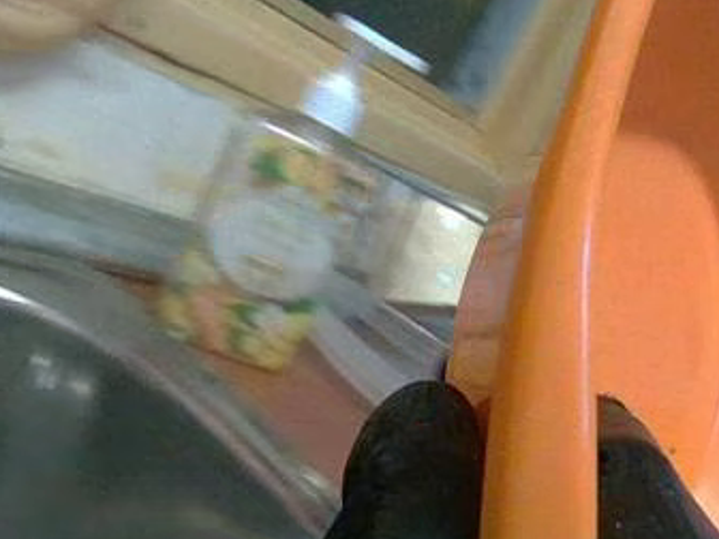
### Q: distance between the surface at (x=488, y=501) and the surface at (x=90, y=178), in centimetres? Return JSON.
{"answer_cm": 47.7}

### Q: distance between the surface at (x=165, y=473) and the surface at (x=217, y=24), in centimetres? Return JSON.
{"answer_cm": 27.9}

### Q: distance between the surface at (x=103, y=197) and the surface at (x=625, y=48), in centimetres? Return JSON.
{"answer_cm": 47.5}

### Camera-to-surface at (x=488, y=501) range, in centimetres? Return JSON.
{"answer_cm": 6.2}

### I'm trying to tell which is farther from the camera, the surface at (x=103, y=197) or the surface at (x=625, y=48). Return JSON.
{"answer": "surface at (x=103, y=197)"}

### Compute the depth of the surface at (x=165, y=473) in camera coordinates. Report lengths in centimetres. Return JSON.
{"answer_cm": 37.3}

